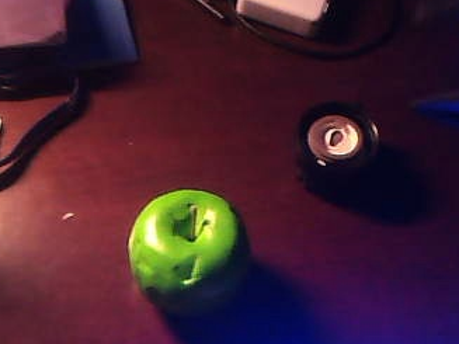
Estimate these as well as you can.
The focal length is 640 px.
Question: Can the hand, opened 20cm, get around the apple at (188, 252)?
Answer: Yes

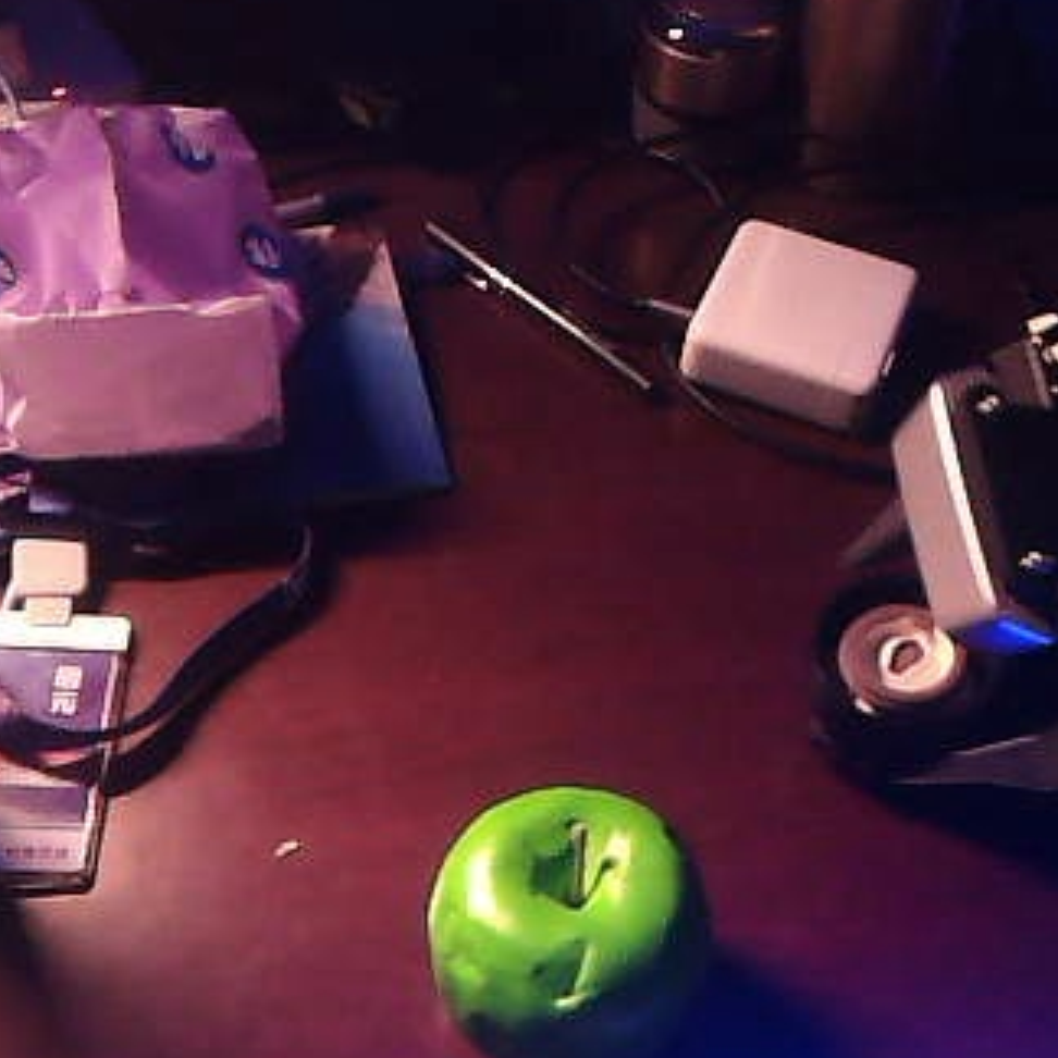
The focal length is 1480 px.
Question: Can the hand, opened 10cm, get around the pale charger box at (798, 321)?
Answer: Yes

